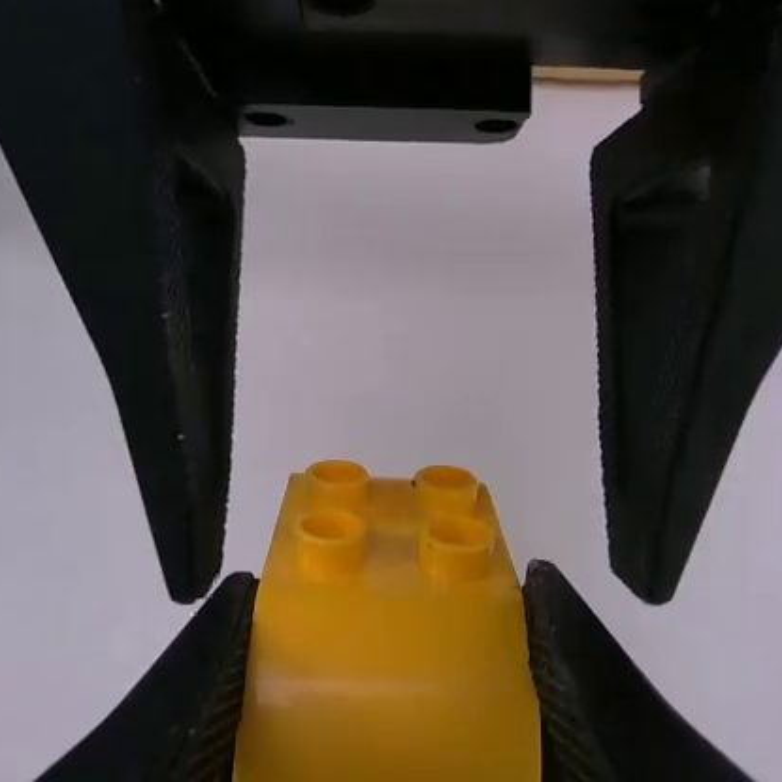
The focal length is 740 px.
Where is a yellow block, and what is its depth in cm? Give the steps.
Location: (389, 654)
Opposite edges: (253, 621), (522, 621)
Size in pixels = 522 - 253 = 269 px
Real size ≈ 3.1 cm
Depth = focal length * real size / size in pixels = 740 * 3.1 / 269 = 8.5 cm
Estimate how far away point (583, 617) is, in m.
0.08
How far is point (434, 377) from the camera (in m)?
0.34
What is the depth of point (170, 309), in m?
0.08
